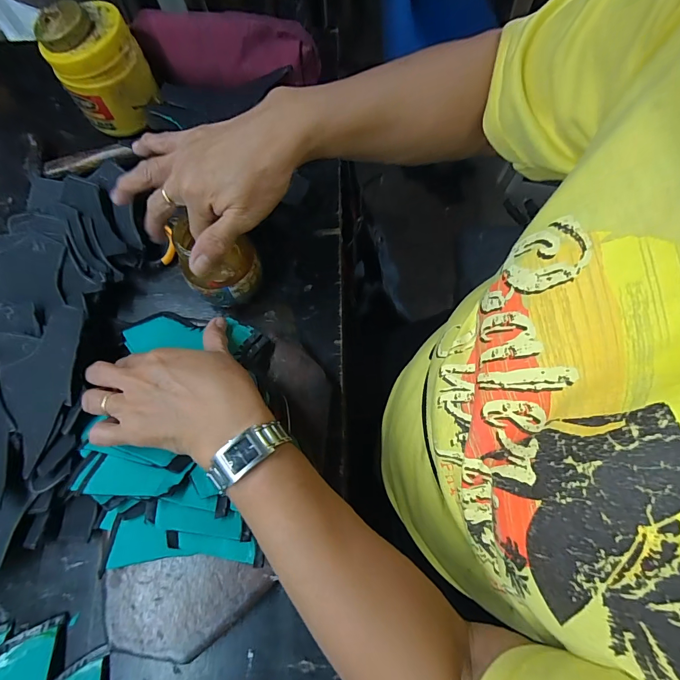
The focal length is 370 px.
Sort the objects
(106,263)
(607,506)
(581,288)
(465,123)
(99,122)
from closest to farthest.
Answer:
(607,506) → (581,288) → (465,123) → (106,263) → (99,122)

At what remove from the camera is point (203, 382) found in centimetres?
24.6

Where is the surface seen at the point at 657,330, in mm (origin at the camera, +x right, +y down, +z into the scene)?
(137, -3, 164)

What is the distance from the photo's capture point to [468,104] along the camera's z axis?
12.19 inches

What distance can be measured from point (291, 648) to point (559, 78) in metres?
0.45

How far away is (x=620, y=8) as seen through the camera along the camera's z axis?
0.676ft

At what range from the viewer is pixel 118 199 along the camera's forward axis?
327 mm

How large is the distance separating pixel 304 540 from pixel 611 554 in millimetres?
147

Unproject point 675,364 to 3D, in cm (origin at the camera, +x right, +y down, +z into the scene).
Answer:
(13.3, 1.0, 15.0)

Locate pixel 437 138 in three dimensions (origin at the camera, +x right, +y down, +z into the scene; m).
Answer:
(0.081, -0.167, 0.322)

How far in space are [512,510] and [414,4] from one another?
73.52 inches

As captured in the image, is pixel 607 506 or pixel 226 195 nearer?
pixel 607 506

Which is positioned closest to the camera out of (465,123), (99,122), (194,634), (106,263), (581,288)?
(581,288)

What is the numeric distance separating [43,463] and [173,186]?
24.9 centimetres

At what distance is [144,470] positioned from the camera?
0.27 m

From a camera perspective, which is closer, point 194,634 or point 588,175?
point 588,175

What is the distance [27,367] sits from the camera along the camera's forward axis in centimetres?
32.9

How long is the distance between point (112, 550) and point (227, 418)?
16.2 centimetres

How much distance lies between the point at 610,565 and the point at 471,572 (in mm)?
177

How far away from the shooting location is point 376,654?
186mm

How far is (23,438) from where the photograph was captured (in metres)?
0.31

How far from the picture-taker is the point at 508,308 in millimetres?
230

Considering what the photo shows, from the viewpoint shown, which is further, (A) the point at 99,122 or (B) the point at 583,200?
(A) the point at 99,122
